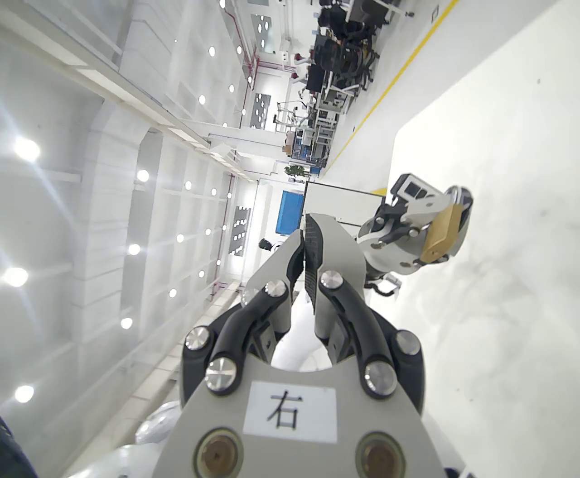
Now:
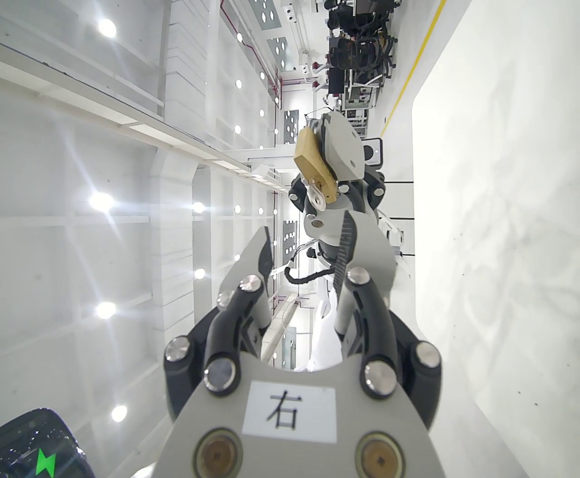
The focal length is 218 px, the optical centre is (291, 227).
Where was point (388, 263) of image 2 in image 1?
moved
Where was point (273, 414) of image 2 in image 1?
on the gripper
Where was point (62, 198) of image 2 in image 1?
out of view
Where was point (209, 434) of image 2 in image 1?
on the gripper
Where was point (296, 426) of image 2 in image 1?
on the gripper
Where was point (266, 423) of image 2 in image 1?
on the gripper
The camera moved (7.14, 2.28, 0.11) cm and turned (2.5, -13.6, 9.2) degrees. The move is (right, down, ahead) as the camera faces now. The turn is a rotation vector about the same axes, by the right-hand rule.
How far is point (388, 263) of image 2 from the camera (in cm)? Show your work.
Match in image 1: it moved, so can't triangulate
Estimated depth ≈ 10.7 cm
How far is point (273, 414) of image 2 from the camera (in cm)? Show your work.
Match in image 1: it moves with the camera, so can't triangulate
Estimated depth ≈ 6.2 cm
